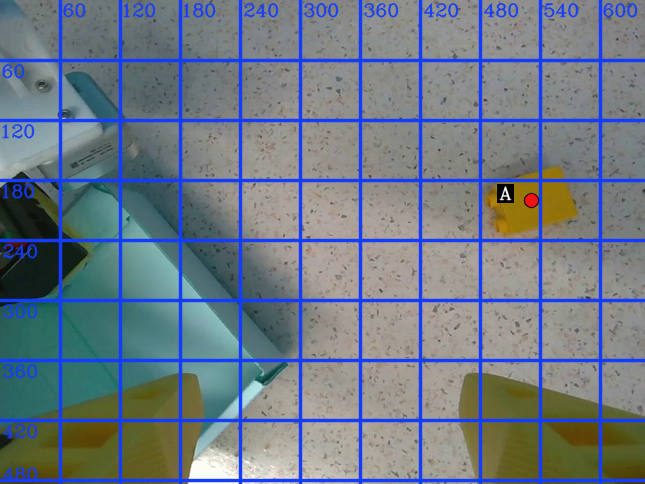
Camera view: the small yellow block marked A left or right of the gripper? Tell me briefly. Right, that's it.
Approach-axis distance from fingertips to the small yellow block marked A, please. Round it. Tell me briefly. About 15 cm.
